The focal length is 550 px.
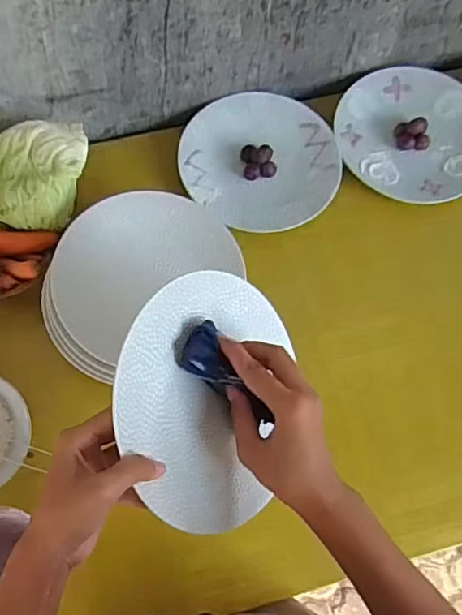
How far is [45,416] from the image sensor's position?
2.040ft

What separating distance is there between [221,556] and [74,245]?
0.362 metres

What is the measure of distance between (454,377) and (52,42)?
58.2 cm

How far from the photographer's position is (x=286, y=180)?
74.1 centimetres

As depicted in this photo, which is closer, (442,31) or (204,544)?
(204,544)

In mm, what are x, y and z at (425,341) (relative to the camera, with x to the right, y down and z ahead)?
(227, 46, 680)

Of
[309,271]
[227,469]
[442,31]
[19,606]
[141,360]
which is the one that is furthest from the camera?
[442,31]

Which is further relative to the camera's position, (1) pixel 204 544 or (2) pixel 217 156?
(2) pixel 217 156

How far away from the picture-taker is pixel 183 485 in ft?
1.310

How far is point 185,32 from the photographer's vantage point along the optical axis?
2.190ft

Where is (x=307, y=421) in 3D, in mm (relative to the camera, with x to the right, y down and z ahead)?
(53, 83, 387)

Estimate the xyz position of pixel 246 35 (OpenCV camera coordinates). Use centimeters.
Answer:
(1.2, -30.8, 70.6)

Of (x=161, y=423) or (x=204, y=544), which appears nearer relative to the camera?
(x=161, y=423)

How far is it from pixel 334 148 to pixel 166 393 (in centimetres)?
48.2

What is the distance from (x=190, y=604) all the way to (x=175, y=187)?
51.8 centimetres

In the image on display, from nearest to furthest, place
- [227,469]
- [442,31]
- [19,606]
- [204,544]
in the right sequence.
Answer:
[19,606] → [227,469] → [204,544] → [442,31]

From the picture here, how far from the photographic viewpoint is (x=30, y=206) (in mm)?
605

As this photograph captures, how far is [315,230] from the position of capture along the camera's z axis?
74.1 cm

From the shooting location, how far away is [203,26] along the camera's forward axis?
0.670m

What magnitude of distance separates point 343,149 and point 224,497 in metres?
0.509

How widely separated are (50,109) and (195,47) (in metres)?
0.184

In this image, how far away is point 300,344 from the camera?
0.681 metres

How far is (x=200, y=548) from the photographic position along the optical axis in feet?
1.794
